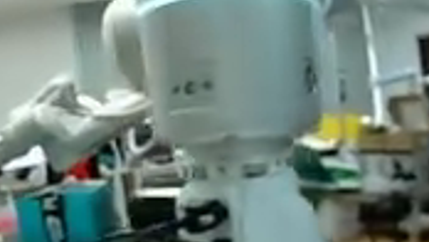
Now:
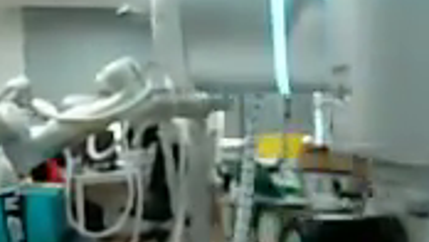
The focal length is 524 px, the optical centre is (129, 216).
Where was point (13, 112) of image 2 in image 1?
[47, 112]
